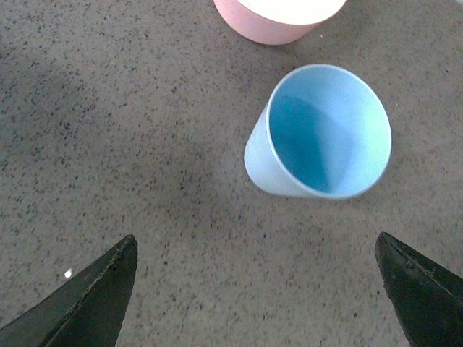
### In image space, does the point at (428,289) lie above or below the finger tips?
Below

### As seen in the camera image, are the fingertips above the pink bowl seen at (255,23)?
No

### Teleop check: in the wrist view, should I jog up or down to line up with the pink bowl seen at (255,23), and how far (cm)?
Up by 6.2 cm

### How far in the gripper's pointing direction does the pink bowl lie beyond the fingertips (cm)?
Approximately 17.7 cm

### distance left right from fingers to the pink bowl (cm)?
Right by 1.0 cm

